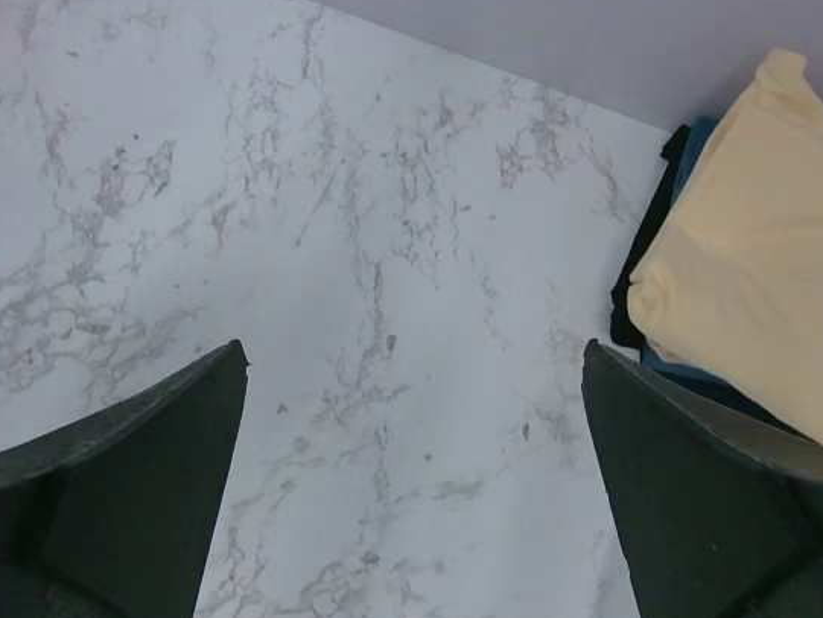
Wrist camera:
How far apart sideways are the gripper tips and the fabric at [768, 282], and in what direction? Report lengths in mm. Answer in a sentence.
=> To be in line with the fabric at [768, 282], the fingertips should slide 274 mm right.
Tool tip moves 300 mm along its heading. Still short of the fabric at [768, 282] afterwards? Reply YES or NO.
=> NO.
